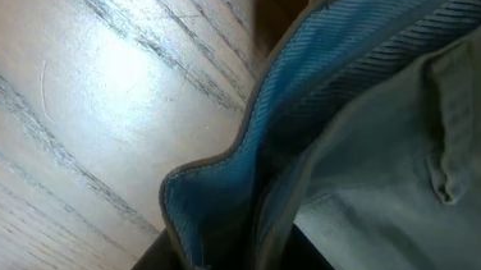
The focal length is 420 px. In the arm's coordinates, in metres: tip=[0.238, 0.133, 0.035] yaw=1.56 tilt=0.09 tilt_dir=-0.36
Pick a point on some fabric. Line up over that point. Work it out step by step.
Fabric: at (468, 213)
Going straight down, the gripper lands at: (234, 125)
Offset right in the image ≈ 0.080 m
Offset up in the image ≈ -0.028 m
Image right, in the arm's axes = (cos(yaw), sin(yaw)) = (cos(1.56), sin(1.56)) = (0.011, 1.000)
Image up, in the arm's axes = (-sin(yaw), cos(yaw)) = (-1.000, 0.011)
Move = offset right × image right + offset up × image up = 0.080 × (0.011, 1.000) + (-0.028) × (-1.000, 0.011) = (0.029, 0.080) m
Goal = tip + move = (0.238, 0.133) + (0.029, 0.080) = (0.267, 0.213) m
Length of the move = √(0.029² + 0.080²) = 0.085 m
Already lined up (within 0.02 m)? 0.085 ≥ 0.02, so no
